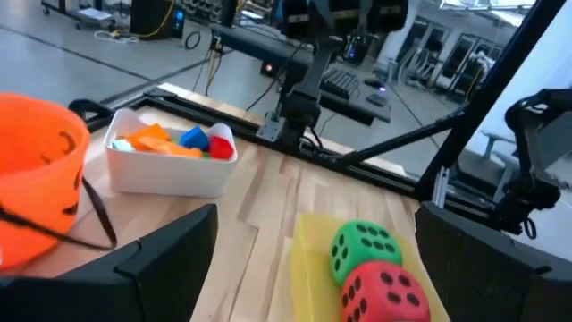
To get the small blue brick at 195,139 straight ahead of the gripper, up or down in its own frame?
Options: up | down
down
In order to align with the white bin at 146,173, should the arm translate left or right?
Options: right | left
left
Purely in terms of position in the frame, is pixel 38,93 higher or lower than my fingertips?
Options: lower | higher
higher
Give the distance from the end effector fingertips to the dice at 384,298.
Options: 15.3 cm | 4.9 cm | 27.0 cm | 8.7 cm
27.0 cm
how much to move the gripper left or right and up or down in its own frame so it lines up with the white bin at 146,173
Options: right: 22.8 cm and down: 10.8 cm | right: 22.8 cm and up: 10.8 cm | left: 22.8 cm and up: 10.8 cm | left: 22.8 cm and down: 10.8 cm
left: 22.8 cm and down: 10.8 cm
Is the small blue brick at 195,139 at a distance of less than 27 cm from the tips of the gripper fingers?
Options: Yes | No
No
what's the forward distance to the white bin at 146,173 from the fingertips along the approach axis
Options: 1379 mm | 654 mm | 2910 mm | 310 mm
310 mm
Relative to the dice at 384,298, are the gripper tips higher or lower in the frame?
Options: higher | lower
higher
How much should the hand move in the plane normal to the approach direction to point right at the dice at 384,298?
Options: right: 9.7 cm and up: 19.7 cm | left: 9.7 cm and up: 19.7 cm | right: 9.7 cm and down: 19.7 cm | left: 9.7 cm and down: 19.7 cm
right: 9.7 cm and down: 19.7 cm
